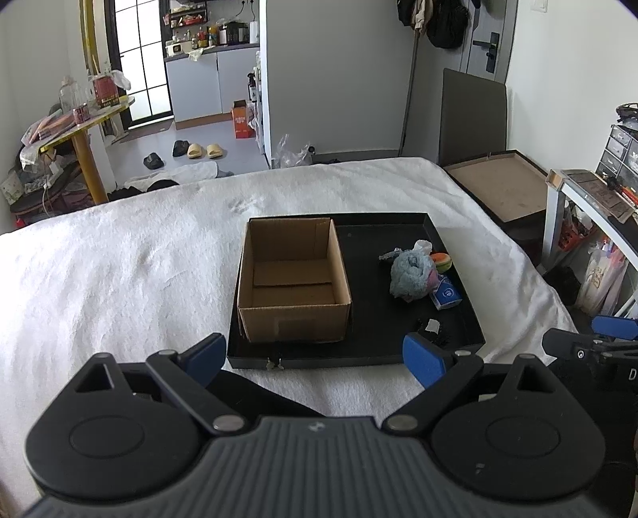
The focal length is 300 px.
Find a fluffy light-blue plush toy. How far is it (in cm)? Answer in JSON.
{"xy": [410, 270], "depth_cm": 47.3}
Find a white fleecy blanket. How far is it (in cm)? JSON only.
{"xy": [120, 270], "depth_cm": 55.0}
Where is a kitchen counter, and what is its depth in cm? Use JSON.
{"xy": [211, 87], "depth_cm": 218.8}
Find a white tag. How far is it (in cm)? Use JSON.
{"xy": [434, 328], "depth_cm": 43.9}
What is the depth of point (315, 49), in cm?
129.7
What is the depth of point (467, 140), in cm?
92.3
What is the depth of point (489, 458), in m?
0.043
